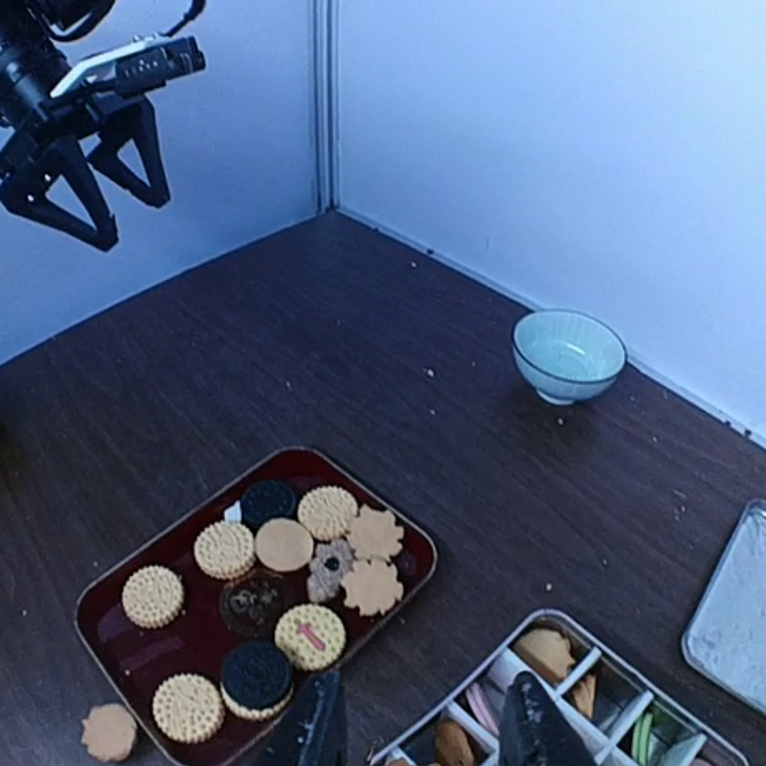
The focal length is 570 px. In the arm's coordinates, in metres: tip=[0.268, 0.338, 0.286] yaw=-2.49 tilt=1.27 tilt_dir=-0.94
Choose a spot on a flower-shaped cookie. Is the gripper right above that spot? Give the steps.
Flower-shaped cookie: at (375, 537)
Spot straight below the gripper: below the image
Error right in the image ≈ -0.019 m
Error up in the image ≈ 0.207 m
Image right, in the arm's axes = (cos(yaw), sin(yaw)) = (cos(-2.49), sin(-2.49)) = (-0.795, -0.606)
Image up, in the arm's axes = (-sin(yaw), cos(yaw)) = (0.606, -0.795)
Move = error right × image right + error up × image up = -0.019 × (-0.795, -0.606) + 0.207 × (0.606, -0.795) = (0.141, -0.153) m
Goal = tip + move = (0.268, 0.338) + (0.141, -0.153) = (0.409, 0.185) m
Distance to move = √(0.141² + (-0.153)²) = 0.208 m
Lined up (within 0.02 m)? 0.208 ≥ 0.02, so no
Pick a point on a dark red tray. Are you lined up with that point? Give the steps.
Dark red tray: at (137, 658)
Spot straight below the gripper: below the image
Error right in the image ≈ -0.184 m
Error up in the image ≈ 0.099 m
Image right, in the arm's axes = (cos(yaw), sin(yaw)) = (cos(-2.49), sin(-2.49)) = (-0.795, -0.606)
Image up, in the arm's axes = (-sin(yaw), cos(yaw)) = (0.606, -0.795)
Move = error right × image right + error up × image up = -0.184 × (-0.795, -0.606) + 0.099 × (0.606, -0.795) = (0.206, 0.033) m
Goal = tip + move = (0.268, 0.338) + (0.206, 0.033) = (0.474, 0.371) m
Distance to move = √(0.206² + 0.033²) = 0.209 m
Lined up (within 0.02 m)? 0.209 ≥ 0.02, so no
